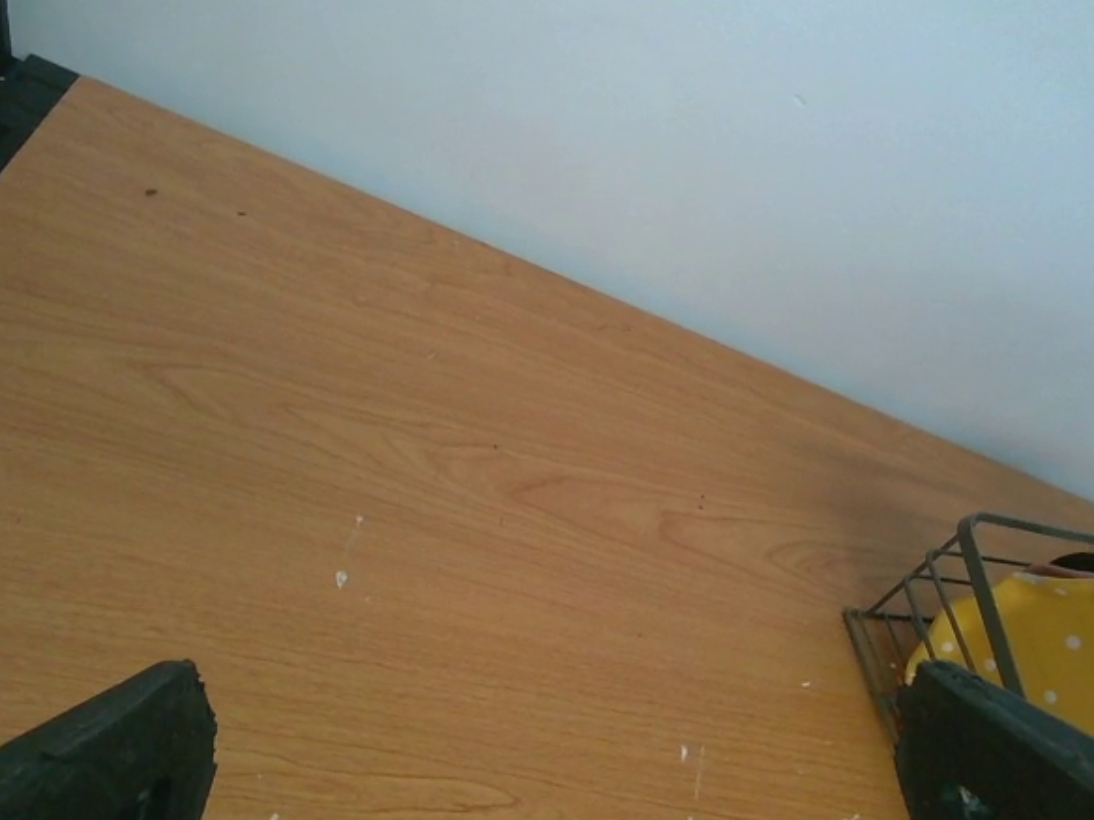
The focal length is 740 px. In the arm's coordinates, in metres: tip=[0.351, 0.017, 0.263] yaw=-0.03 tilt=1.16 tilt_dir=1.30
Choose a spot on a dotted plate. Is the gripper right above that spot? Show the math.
Dotted plate: at (1057, 650)
Where the gripper would land: below the image
Gap right in the image ≈ 0.380 m
Gap up in the image ≈ 0.125 m
Image right, in the arm's axes = (cos(yaw), sin(yaw)) = (cos(-0.03), sin(-0.03)) = (1.000, -0.030)
Image up, in the arm's axes = (-sin(yaw), cos(yaw)) = (0.030, 1.000)
Move = gap right * image right + gap up * image up = 0.380 * (1.000, -0.030) + 0.125 * (0.030, 1.000) = (0.384, 0.114) m
Target = tip + move = (0.351, 0.017) + (0.384, 0.114) = (0.735, 0.131) m
Length of the move = sqrt(0.384^2 + 0.114^2) = 0.401 m
Lined up (within 0.02 m)? 0.401 >= 0.02, so no
